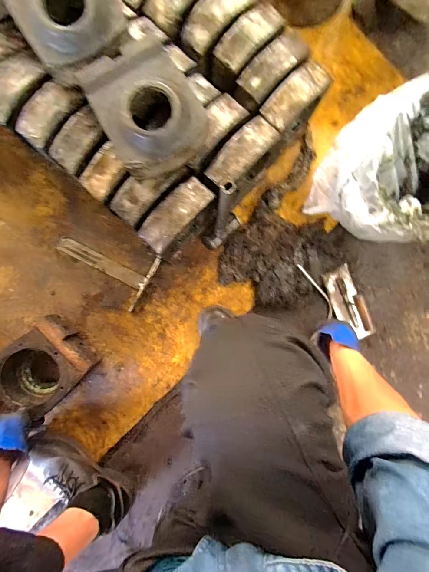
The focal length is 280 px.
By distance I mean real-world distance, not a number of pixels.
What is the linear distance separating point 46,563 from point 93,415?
0.277 meters

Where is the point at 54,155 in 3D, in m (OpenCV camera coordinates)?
(-0.308, -0.252, 0.547)

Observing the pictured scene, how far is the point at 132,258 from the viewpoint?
0.705 metres

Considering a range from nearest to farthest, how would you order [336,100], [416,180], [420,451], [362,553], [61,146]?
[362,553], [420,451], [61,146], [416,180], [336,100]

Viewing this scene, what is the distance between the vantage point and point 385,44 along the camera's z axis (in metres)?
0.842

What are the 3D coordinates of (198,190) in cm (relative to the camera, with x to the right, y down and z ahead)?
(-3.1, -18.3, 54.5)

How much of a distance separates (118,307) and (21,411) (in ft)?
0.919

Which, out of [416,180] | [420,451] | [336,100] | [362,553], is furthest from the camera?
[336,100]

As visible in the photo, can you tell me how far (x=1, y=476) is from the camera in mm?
441

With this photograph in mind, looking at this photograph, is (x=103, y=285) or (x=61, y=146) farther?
(x=103, y=285)

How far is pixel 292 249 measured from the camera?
730mm

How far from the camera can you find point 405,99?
570 mm

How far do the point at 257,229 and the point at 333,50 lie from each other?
1.838ft

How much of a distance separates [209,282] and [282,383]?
0.536 m

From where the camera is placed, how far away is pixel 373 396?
1.342 ft

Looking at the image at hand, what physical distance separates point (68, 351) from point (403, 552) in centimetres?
60.7

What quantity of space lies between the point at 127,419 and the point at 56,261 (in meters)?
0.430

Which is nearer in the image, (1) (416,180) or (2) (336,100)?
(1) (416,180)

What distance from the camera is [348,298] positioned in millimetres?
737

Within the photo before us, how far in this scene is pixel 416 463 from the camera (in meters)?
0.298

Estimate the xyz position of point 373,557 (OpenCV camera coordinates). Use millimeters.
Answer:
(146, 249, 261)

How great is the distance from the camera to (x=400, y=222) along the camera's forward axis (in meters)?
0.573

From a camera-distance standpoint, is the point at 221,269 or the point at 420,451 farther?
the point at 221,269
